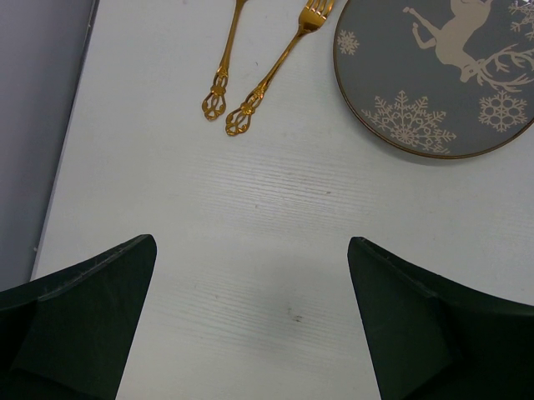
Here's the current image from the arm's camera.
How far does the hand need to go straight ahead to be even with the gold fork located at 286,52?
(1) 260 millimetres
(2) 541 millimetres
(1)
Should the jaws be shifted right to match up with the gold fork located at 286,52?
(1) No
(2) Yes
(2)
